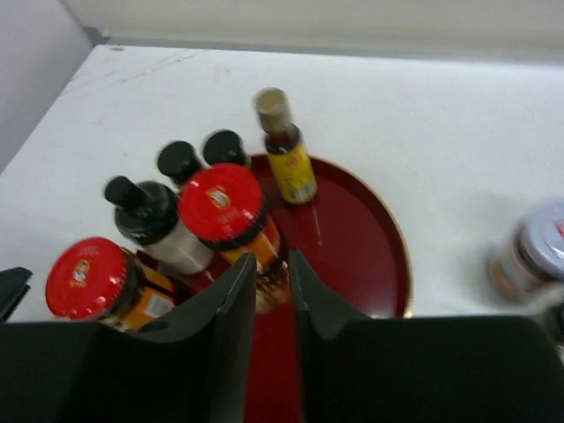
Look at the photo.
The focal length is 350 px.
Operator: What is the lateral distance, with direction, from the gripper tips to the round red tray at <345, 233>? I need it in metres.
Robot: right by 0.074 m
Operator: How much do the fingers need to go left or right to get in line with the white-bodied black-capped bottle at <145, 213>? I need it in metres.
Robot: left by 0.115 m
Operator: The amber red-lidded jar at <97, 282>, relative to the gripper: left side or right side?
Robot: left
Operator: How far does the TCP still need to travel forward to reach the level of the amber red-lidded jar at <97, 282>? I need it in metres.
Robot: 0.046 m
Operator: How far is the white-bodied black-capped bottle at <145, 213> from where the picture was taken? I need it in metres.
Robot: 0.302 m
